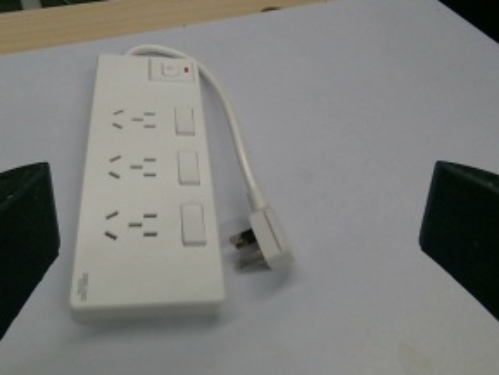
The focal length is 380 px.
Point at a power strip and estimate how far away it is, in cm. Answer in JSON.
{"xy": [145, 194], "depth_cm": 24.2}
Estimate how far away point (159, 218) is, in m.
0.233
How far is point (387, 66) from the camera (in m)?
0.419
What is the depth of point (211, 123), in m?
0.322
